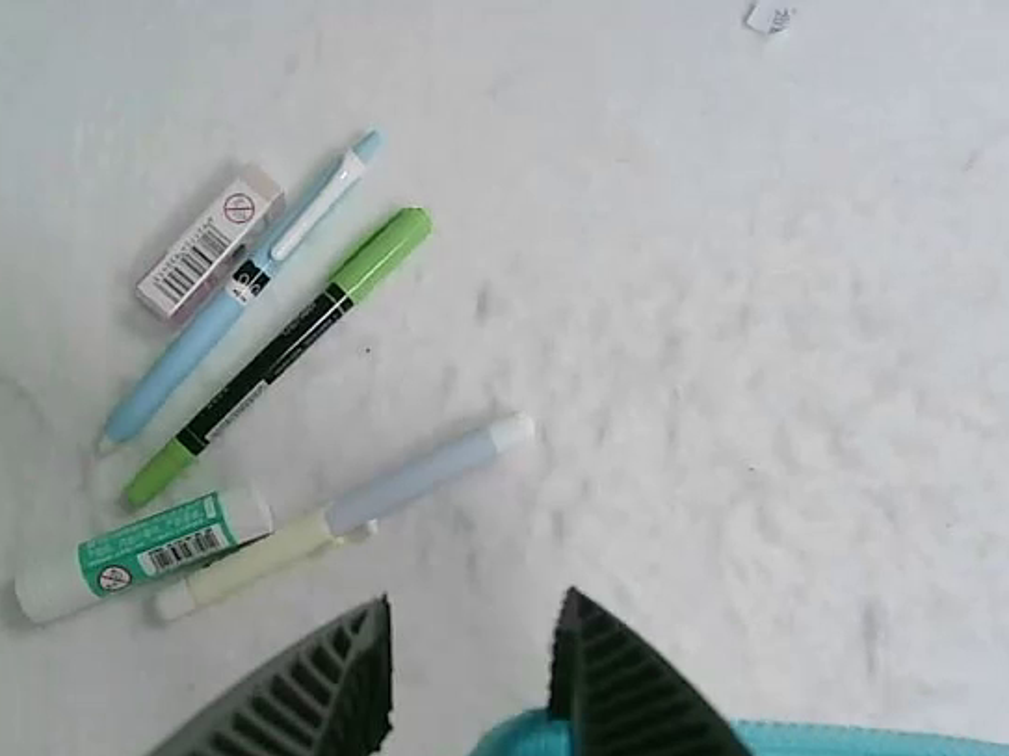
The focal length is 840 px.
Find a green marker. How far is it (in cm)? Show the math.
Pixel: (287, 355)
Edges: (130, 505), (424, 211)
Apparent size = √((424 − 130)² + (505 − 211)²) = 416 px
Physical size ≈ 14.3 cm
Distance from the camera = focal length × physical size ÷ apparent size = 840 × 14.3 ÷ 416 = 28.9 cm
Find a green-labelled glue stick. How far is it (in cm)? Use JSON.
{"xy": [145, 554], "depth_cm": 27.1}
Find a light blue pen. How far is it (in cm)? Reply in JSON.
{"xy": [238, 286], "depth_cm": 28.9}
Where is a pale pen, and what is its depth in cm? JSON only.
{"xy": [350, 511], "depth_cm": 29.1}
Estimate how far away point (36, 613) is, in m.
0.272
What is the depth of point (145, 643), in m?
0.286
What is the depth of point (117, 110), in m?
0.297
